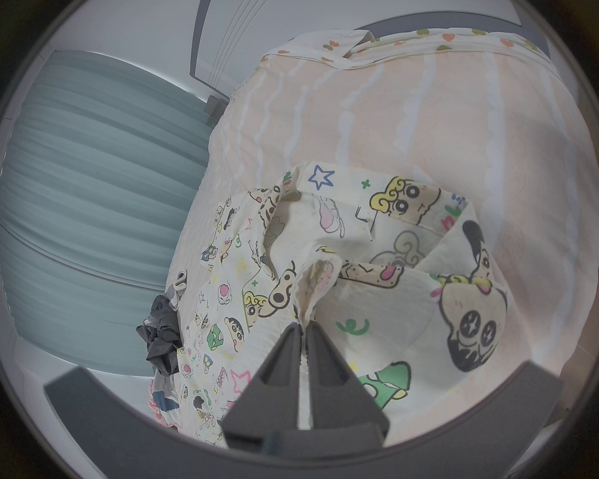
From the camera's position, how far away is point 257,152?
241mm

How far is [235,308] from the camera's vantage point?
195mm

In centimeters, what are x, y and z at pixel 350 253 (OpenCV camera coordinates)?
(4.0, 1.1, 12.1)

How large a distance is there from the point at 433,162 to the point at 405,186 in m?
0.032

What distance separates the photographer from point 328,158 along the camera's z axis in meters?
0.150

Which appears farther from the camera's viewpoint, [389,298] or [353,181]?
[353,181]

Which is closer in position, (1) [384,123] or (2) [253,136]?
(1) [384,123]

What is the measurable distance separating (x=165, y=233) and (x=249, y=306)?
151.5 cm

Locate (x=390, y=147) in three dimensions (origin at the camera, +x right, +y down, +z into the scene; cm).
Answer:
(7.5, -7.5, 10.9)

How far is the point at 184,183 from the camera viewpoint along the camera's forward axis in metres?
1.171

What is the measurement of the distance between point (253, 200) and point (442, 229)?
21.7 cm

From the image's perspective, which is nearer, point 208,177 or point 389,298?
point 389,298

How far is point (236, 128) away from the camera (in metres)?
0.274

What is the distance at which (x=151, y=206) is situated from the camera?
1.036 m

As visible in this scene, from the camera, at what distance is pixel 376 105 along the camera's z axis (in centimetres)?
12.9

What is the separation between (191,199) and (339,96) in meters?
1.492

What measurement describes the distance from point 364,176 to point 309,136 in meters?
0.090

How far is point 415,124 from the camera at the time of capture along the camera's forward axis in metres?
0.101

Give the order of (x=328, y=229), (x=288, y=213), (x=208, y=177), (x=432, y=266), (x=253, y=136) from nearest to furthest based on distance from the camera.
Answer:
(x=432, y=266)
(x=328, y=229)
(x=288, y=213)
(x=253, y=136)
(x=208, y=177)

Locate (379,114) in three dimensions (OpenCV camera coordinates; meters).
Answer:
(0.079, -0.123, 0.124)

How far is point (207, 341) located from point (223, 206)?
0.898 ft

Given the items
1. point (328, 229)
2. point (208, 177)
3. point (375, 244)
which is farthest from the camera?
point (208, 177)

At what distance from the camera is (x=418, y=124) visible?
100 mm
